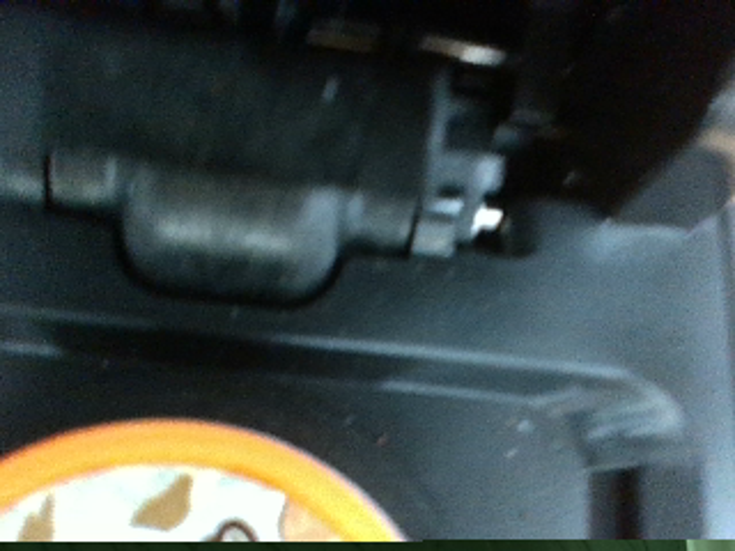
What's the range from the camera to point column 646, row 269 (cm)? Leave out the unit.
8.0
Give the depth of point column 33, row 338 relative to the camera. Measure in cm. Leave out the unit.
7.4
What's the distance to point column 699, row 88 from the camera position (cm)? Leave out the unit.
6.5
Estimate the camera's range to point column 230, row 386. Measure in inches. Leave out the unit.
2.8
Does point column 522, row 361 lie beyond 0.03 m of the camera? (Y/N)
Y.
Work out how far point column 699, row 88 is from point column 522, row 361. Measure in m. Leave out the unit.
0.031
